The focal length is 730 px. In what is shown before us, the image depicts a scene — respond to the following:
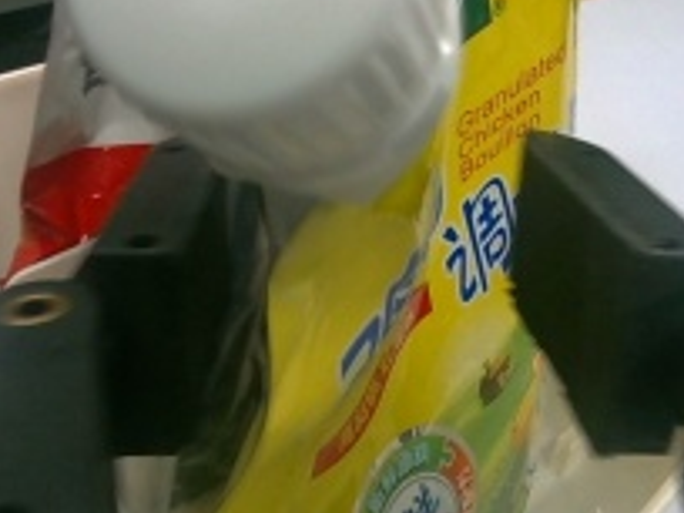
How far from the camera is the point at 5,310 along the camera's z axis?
7.4cm

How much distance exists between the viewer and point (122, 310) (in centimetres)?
8.0

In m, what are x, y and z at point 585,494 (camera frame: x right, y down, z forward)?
(0.075, 0.074, 0.231)

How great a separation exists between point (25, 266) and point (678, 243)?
19.5 cm

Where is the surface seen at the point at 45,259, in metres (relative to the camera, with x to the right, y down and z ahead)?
(-0.091, 0.001, 0.222)

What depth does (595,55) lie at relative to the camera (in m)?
0.506

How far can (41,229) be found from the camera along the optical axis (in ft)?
0.731

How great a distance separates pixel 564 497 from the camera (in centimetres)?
23.0

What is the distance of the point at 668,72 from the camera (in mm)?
488

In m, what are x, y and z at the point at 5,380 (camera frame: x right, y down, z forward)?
(-0.030, 0.011, 0.064)

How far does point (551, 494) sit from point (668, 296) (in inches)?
6.69

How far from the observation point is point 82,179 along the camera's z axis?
0.753 ft

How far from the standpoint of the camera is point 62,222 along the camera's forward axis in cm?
22.5

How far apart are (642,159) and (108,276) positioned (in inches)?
14.89

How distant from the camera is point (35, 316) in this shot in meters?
0.074
